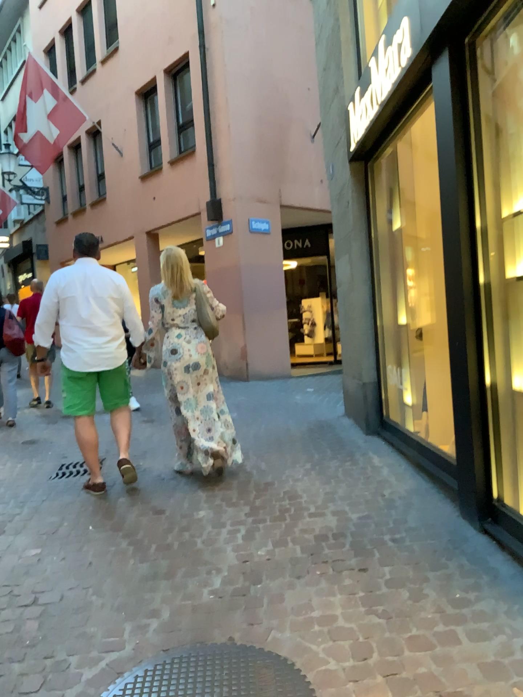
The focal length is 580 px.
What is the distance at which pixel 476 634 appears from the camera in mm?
2096

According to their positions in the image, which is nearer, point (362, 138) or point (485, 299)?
point (485, 299)

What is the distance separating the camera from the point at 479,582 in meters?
2.45

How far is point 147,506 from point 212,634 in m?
1.53

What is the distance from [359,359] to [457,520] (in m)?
2.05

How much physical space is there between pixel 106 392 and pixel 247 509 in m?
1.31

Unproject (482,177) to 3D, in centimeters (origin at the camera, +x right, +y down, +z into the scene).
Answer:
(112, -83, 294)

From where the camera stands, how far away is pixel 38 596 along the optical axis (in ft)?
8.70

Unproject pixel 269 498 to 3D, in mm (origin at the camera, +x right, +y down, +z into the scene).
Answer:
(59, 998, 3684)

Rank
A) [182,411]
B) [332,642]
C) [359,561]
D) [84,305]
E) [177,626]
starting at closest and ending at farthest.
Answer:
[332,642]
[177,626]
[359,561]
[84,305]
[182,411]

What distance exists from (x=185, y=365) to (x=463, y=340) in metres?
1.97

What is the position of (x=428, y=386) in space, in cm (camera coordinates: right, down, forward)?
(106, 29, 367)

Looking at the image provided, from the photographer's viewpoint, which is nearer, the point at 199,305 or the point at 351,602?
the point at 351,602

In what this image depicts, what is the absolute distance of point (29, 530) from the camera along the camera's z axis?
3.44 metres

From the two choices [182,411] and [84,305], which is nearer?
[84,305]

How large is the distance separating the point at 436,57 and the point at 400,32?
387 mm

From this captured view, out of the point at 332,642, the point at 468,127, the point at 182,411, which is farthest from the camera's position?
the point at 182,411

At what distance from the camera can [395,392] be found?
4602 millimetres

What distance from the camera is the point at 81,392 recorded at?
155 inches

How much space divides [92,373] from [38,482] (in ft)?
3.41

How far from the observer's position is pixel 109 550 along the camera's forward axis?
3088 millimetres

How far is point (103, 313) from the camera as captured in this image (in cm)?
389

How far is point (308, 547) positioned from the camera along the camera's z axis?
2924 millimetres
